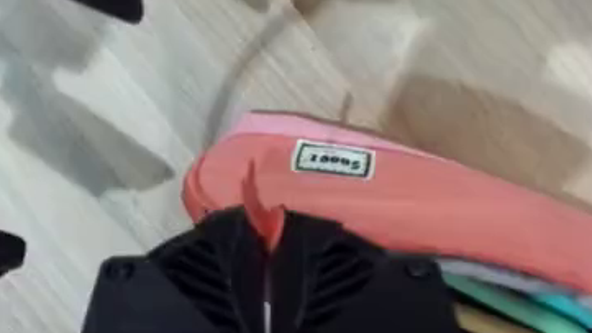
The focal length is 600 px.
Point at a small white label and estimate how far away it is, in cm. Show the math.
Position in the image: (325, 158)
Edges: (294, 155), (372, 163)
Size in the image = √((372 − 294)² + (163 − 155)²) = 78 px
Actual size ≈ 3.5 cm
Depth = focal length × actual size ÷ size in the image = 600 × 3.5 ÷ 78 = 26.9 cm
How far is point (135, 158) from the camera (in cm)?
33.6
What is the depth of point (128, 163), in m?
0.34
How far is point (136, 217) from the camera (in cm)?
34.6
